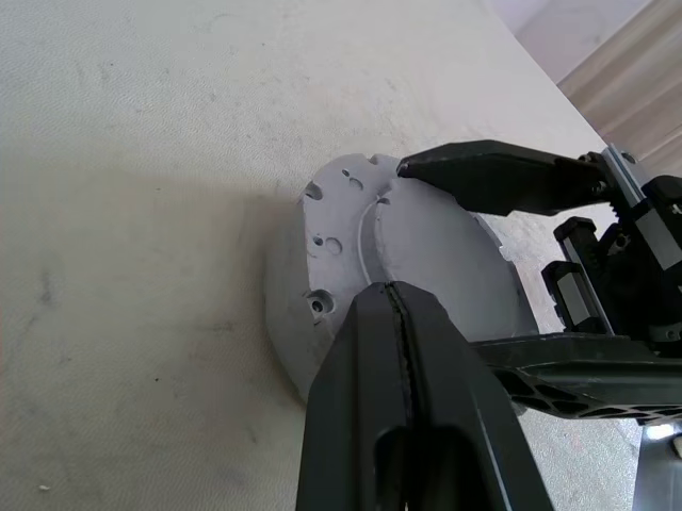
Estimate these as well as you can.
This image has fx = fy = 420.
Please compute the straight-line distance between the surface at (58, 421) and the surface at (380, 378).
Approximately 0.07 m
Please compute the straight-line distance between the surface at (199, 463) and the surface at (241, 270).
Approximately 0.05 m
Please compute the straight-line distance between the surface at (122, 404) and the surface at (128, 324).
Approximately 0.02 m
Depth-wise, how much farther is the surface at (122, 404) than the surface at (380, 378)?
Approximately 0.03 m
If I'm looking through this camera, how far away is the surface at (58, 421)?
Approximately 0.08 m
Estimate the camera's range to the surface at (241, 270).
Approximately 0.12 m
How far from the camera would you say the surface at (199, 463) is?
Approximately 0.09 m
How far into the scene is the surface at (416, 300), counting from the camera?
Approximately 0.09 m
